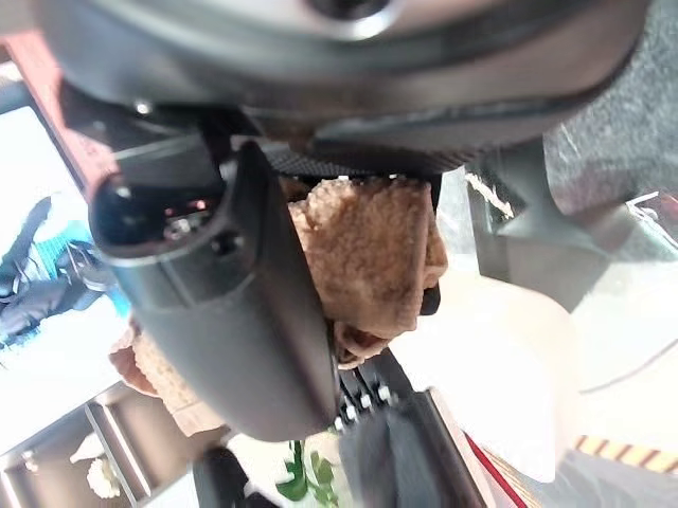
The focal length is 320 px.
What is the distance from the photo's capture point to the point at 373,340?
109mm

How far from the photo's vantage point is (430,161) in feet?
0.27

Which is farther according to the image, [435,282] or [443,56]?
[435,282]

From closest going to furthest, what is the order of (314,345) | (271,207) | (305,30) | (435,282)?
(305,30) < (271,207) < (314,345) < (435,282)

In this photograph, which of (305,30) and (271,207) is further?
(271,207)

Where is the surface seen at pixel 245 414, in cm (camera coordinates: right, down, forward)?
(-2.5, 4.1, 8.7)

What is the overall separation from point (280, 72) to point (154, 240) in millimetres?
38

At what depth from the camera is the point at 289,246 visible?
73 mm

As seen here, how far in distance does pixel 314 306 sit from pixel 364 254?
2.6 cm

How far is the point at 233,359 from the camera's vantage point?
7.0 centimetres

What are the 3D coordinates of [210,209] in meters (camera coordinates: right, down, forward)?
(-0.023, -0.010, 0.057)

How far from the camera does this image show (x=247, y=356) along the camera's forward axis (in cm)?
7.0

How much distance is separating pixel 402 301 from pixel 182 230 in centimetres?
6.9

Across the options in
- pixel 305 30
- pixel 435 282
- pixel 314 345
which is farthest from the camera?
pixel 435 282

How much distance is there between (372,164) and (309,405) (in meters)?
0.07

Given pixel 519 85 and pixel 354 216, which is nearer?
pixel 519 85

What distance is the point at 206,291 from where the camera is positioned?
0.06 meters

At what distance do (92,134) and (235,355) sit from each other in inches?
1.88

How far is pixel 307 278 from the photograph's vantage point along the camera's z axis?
0.280ft

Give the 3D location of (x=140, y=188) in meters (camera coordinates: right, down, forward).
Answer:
(-0.035, -0.013, 0.057)

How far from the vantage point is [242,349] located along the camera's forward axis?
69 mm

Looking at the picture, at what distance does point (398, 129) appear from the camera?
0.06 m

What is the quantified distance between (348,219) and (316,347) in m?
0.04
